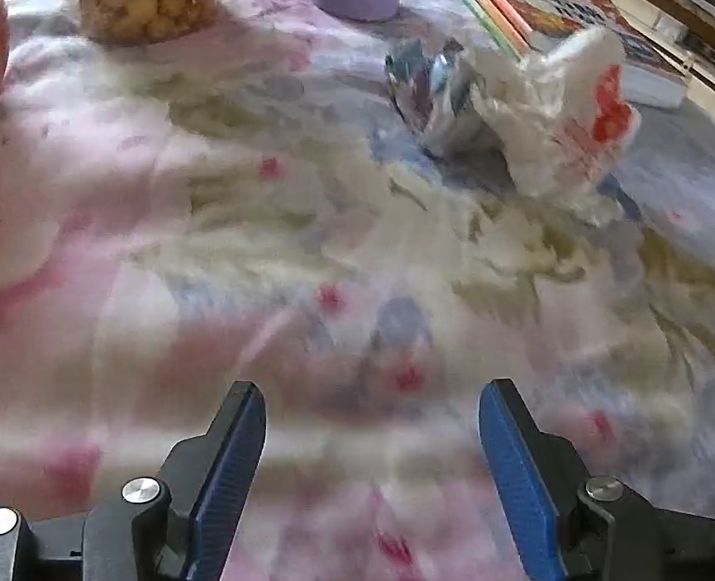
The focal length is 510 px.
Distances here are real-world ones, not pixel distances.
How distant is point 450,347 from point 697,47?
59.12 inches

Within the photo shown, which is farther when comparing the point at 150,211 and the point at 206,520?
the point at 150,211

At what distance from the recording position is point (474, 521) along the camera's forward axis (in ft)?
0.44

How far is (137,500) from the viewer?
7.4cm

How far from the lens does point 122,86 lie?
9.03 inches

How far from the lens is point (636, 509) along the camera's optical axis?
69 mm

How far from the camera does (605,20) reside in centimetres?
36.9

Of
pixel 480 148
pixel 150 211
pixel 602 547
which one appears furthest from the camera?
pixel 480 148

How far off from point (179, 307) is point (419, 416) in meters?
0.08

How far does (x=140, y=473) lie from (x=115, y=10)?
255mm

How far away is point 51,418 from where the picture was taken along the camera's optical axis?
125 mm

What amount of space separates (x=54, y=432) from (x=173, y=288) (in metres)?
0.06

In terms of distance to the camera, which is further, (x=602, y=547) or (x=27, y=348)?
(x=27, y=348)

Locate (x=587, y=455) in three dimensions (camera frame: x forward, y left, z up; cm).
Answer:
(14.8, -7.3, -5.4)

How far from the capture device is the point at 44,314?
144 mm

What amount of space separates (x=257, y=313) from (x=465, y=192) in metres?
0.11

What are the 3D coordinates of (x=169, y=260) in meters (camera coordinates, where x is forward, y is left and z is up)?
(0.166, 0.063, 0.010)

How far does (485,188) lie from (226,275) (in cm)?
11.9

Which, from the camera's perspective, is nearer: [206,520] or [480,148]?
[206,520]

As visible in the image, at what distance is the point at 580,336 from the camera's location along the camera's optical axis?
177 mm

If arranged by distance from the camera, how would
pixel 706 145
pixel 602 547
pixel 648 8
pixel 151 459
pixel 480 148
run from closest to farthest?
pixel 602 547, pixel 151 459, pixel 480 148, pixel 706 145, pixel 648 8

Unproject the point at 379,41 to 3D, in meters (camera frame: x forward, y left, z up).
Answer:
(0.298, -0.013, 0.155)

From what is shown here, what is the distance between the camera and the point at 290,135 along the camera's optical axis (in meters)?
0.22
